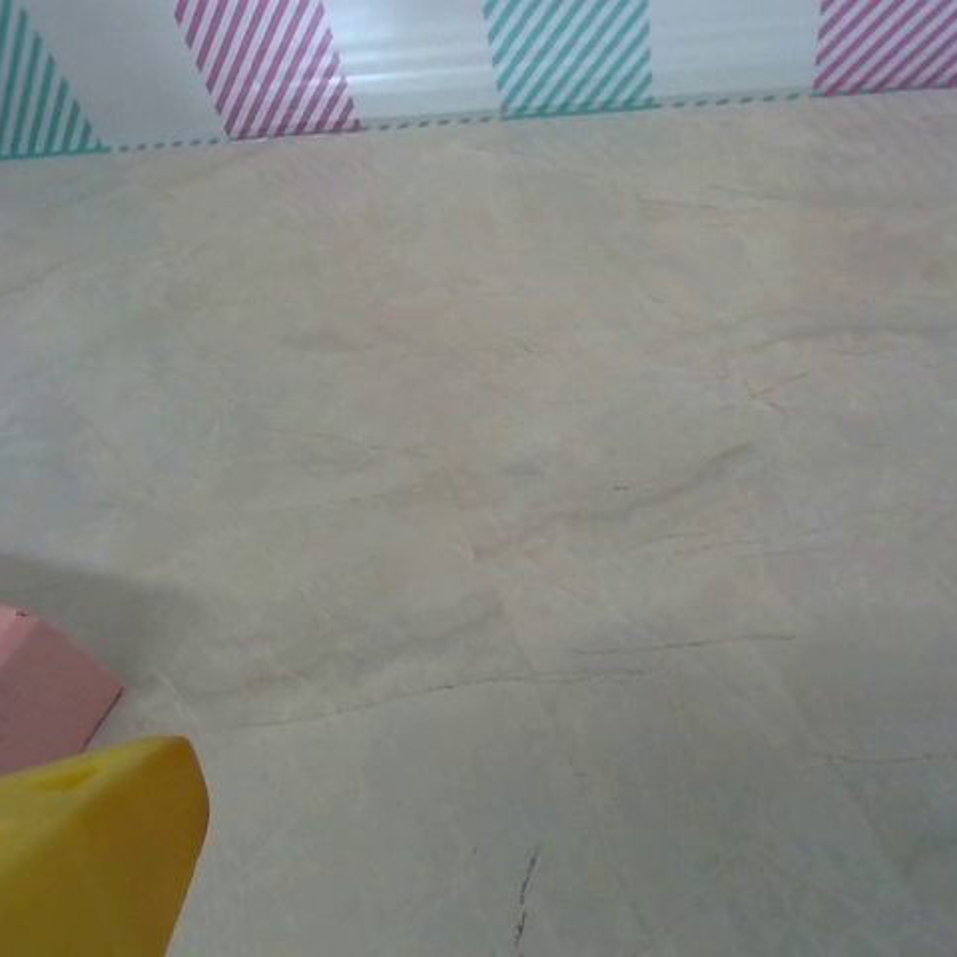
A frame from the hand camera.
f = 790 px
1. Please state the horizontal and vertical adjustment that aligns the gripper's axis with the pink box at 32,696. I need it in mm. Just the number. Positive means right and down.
-140, 63
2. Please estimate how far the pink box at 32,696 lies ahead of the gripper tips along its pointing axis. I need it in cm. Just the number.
8.4
